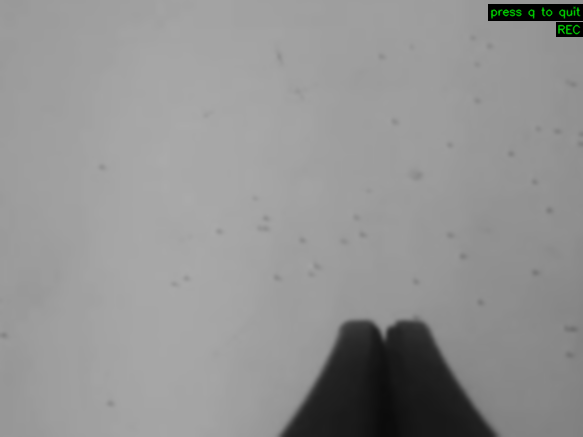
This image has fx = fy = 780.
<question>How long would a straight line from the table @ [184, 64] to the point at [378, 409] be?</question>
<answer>Best guess: 24.1 centimeters.</answer>
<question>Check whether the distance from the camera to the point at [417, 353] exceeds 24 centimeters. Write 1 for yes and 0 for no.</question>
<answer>0</answer>
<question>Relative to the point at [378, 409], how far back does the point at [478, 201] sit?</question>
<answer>Around 19.9 centimeters, I think.</answer>
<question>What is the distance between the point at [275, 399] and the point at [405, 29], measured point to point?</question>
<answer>Estimated: 14.9 centimeters.</answer>
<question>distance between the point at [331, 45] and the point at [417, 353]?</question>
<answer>~21.6 centimeters</answer>
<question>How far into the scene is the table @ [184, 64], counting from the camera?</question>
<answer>I'd say 31.1 centimeters.</answer>
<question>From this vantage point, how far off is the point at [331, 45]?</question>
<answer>30.2 centimeters.</answer>
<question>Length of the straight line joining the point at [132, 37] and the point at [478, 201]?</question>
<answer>Around 15.0 centimeters, point to point.</answer>
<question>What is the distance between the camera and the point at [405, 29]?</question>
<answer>29.8 centimeters.</answer>
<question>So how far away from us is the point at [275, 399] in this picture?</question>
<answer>Approximately 30.0 centimeters.</answer>
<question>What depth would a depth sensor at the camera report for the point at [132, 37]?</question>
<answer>The camera is 31.5 centimeters from the point at [132, 37].</answer>
